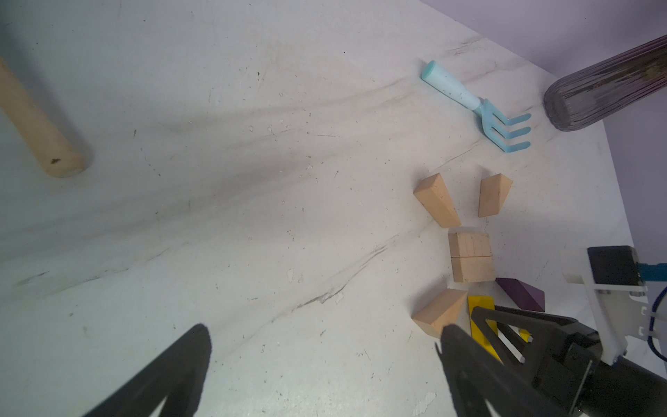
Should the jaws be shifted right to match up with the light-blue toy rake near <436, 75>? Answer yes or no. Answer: Yes.
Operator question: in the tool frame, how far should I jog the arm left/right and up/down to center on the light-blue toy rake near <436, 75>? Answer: Right: 15.7 cm, up: 9.1 cm.
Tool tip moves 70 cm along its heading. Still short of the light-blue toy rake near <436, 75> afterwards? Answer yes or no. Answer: No.
